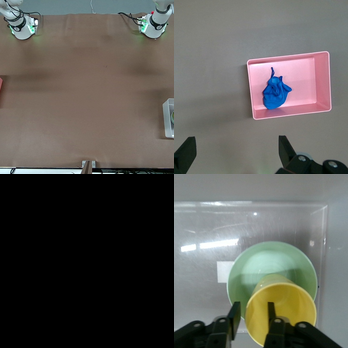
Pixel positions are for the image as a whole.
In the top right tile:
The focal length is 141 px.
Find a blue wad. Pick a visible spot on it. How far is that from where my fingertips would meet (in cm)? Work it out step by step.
Where the fingertips would meet: pixel (237, 138), depth ≈ 16.4 cm
Blue wad: pixel (274, 94), depth ≈ 61.3 cm
Ahead = object depth - fingertip depth = 61.3 - 16.4 = 44.9 cm
Right of the fingertips ≈ 13.4 cm
Down from the fingertips ≈ -3.0 cm
Total distance = √(ahead² + right² + down²) = √(44.9² + 13.4² + (-3.0)²) = 47.0 cm
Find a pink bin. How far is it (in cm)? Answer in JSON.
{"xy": [322, 83], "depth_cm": 59.6}
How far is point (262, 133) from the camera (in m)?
0.680
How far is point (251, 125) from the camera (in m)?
0.674
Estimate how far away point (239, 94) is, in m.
0.654
